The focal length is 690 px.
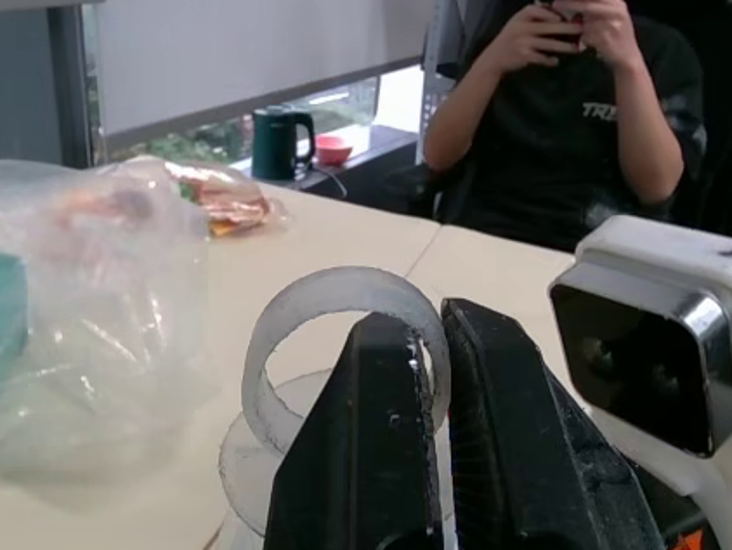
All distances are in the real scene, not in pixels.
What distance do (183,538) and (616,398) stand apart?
0.24 meters

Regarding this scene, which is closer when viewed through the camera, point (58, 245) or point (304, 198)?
point (58, 245)

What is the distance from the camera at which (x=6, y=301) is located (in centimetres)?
38.6

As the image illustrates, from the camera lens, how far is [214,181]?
67.8cm

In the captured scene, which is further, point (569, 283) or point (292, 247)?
point (292, 247)

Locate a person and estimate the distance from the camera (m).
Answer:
(576, 78), 1.083 m

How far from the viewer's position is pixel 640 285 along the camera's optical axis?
0.15 m

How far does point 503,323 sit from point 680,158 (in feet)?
3.54

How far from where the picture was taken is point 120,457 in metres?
0.37

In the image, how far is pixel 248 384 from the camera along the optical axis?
0.11 m

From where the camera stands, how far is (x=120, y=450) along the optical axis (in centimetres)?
37.4

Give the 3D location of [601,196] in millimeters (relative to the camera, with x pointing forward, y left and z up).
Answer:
(1091, -371, 125)

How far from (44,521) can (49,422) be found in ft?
0.20

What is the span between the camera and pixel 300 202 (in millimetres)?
743

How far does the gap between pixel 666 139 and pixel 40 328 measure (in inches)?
36.46

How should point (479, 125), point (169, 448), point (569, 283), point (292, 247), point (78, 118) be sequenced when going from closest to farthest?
1. point (569, 283)
2. point (169, 448)
3. point (292, 247)
4. point (78, 118)
5. point (479, 125)

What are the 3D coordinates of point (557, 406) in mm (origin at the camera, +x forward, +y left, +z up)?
(73, -20, -14)

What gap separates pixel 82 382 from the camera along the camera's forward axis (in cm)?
39.8
